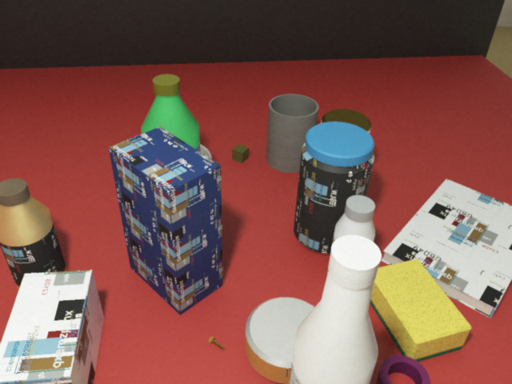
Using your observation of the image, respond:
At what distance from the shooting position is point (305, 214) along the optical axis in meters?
0.597

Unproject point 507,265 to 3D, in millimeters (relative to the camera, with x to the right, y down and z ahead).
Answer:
(304, 88, 592)

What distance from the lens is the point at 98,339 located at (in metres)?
0.504

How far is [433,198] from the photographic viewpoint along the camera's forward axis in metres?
0.691

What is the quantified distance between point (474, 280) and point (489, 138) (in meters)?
0.381

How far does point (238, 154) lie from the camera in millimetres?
770

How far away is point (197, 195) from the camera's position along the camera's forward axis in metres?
0.465

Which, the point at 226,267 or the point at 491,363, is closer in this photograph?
the point at 491,363

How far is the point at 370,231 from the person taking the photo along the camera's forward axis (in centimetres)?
52.1

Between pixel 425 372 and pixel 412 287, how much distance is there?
0.303ft

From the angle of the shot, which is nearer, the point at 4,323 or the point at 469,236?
the point at 4,323

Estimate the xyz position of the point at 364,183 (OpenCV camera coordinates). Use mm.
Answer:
(124, -10, 562)

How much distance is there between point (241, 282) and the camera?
58.0cm

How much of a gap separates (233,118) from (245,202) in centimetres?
24.0

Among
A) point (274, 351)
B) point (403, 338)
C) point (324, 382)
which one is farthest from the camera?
point (403, 338)

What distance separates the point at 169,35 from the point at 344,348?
0.862 m

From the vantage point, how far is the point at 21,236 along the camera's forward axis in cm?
49.5
